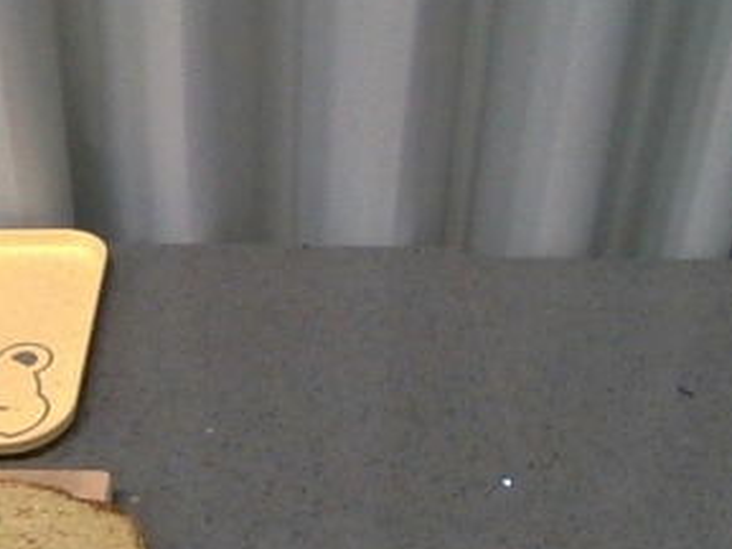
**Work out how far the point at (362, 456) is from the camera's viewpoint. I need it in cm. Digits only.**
52.3

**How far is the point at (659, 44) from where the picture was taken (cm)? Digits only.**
69.9

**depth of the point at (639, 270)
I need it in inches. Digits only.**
28.6

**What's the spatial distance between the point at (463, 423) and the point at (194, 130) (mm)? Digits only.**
276

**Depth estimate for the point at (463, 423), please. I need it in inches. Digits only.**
21.8

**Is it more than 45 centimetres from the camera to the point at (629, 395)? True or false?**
True

